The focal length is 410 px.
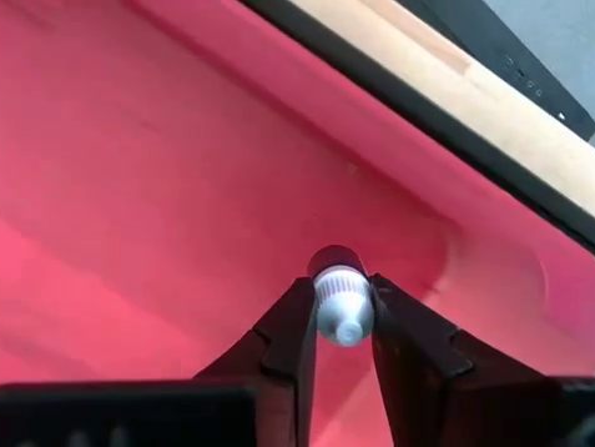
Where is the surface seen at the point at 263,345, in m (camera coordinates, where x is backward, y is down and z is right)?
(-0.069, 0.021, -0.006)

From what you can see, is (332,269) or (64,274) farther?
(64,274)

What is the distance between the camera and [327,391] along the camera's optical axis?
155mm

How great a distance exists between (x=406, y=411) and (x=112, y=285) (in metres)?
0.117

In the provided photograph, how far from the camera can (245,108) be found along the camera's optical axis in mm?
138

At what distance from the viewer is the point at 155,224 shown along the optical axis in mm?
147

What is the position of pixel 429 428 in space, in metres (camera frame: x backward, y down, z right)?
(-0.065, 0.034, 0.022)

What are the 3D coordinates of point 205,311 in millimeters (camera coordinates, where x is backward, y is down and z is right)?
(-151, 33, -34)

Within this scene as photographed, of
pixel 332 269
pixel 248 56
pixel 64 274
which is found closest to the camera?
pixel 332 269

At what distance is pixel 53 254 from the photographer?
0.149 meters

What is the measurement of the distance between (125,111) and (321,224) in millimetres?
78

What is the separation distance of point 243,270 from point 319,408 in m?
0.062

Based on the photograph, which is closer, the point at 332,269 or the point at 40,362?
the point at 332,269

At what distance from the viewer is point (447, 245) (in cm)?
14.4

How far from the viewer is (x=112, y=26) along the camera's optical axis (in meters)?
0.135

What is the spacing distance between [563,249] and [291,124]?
102mm

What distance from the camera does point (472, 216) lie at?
0.138 metres

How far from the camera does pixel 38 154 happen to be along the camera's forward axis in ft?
0.471

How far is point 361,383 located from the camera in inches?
6.06

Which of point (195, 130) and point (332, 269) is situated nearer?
point (332, 269)

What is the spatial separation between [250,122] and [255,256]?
47 millimetres

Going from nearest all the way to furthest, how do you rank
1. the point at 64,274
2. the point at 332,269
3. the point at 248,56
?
the point at 332,269, the point at 248,56, the point at 64,274

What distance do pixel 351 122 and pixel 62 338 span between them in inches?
5.25
